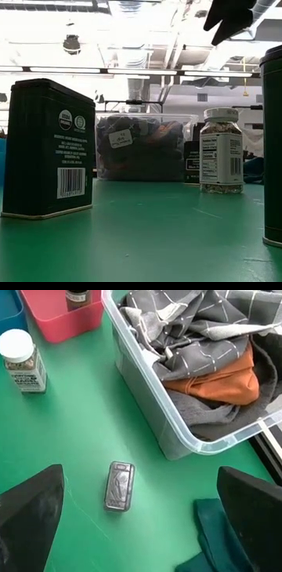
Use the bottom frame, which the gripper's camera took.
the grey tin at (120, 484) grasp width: 1.2in
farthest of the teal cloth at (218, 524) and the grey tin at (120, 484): The teal cloth
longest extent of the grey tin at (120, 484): 2.3in
